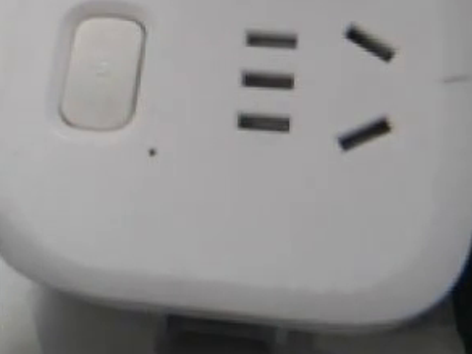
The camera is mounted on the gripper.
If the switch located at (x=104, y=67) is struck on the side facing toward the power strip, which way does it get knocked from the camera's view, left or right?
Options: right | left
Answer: left
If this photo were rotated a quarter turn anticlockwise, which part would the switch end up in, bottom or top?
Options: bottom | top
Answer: bottom
